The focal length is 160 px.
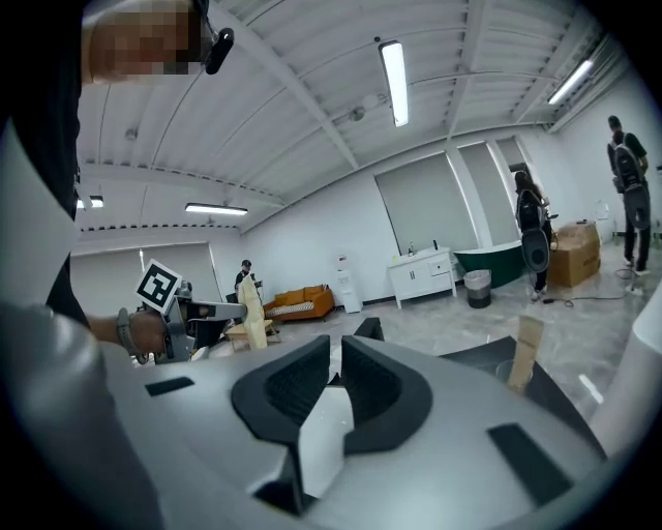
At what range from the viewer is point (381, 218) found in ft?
9.786

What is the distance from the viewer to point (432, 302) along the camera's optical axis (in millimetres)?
2244

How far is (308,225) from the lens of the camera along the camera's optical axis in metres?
3.558

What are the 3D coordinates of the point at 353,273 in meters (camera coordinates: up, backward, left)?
(-0.263, -3.285, -0.372)

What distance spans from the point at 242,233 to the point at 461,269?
566.8 cm

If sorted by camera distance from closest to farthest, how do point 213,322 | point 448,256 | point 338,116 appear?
point 213,322
point 338,116
point 448,256

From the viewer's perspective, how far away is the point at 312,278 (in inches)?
144.19

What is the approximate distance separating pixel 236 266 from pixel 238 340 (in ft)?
7.232

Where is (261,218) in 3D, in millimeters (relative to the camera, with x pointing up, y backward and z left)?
(1171, -3966, 2053)

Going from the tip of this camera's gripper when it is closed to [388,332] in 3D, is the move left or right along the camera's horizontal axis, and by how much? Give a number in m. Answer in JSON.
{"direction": "right", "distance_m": 0.706}

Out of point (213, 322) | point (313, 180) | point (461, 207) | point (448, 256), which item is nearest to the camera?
point (213, 322)

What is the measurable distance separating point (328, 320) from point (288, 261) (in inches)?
71.87

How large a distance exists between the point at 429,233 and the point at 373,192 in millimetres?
1378

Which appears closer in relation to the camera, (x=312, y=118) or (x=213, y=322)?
(x=213, y=322)

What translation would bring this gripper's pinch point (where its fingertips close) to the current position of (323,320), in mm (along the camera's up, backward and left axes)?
(-1153, -2953, 249)

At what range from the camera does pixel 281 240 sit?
389.3 cm

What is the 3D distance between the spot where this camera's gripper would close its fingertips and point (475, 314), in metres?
2.272

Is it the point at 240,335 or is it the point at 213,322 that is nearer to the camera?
the point at 213,322

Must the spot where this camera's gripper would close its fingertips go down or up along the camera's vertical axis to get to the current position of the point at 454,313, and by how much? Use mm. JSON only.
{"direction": "down", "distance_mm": 635}

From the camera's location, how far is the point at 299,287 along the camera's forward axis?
384.5cm

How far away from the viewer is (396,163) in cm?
272.7

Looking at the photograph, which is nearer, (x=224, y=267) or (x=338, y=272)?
(x=338, y=272)

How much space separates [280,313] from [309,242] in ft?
5.778

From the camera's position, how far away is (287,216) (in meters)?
3.772

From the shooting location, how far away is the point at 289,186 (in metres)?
3.163

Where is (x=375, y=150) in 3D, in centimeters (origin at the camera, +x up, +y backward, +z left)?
(215.8, -260.8, -78.2)

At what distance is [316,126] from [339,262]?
2.327 m
